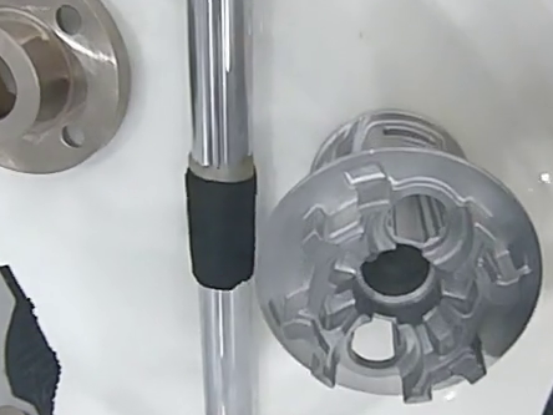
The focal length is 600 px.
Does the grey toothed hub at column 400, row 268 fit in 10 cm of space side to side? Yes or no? yes
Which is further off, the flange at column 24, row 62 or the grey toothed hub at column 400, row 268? the flange
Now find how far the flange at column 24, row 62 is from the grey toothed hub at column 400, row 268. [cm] approximately 10.4 cm
